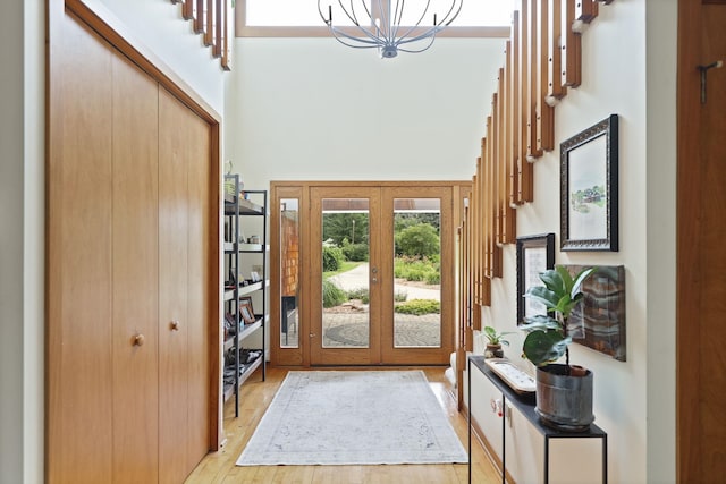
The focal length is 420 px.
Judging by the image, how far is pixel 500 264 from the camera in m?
2.56

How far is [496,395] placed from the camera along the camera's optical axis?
2537mm

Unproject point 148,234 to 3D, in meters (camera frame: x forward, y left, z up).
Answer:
(1.86, 0.96, 0.04)

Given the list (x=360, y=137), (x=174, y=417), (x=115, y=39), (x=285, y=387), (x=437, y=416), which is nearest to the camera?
(x=115, y=39)

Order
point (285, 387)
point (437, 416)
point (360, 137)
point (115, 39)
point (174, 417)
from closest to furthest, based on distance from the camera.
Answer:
point (115, 39) → point (174, 417) → point (437, 416) → point (285, 387) → point (360, 137)

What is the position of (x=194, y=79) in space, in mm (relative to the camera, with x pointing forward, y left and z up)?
(2275, 919, 884)

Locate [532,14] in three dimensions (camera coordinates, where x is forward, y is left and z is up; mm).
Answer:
(2055, -835, 1123)

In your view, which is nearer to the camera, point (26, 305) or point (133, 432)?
point (26, 305)

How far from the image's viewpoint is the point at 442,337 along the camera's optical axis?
4.57 meters

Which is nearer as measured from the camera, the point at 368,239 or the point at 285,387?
the point at 285,387

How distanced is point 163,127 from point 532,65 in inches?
71.9

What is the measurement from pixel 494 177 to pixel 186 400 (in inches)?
86.3

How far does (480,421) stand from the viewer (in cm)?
283

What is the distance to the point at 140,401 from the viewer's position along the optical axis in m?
1.80

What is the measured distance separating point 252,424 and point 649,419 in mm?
2565

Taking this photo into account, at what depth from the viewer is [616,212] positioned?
1403mm

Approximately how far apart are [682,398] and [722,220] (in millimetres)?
565

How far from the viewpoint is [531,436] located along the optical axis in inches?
78.7

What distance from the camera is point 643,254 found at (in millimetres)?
1278

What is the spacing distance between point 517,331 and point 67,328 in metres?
2.04

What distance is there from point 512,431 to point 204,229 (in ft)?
6.86

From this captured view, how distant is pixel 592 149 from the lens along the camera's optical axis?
61.2 inches

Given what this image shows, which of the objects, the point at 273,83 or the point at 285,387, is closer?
the point at 285,387
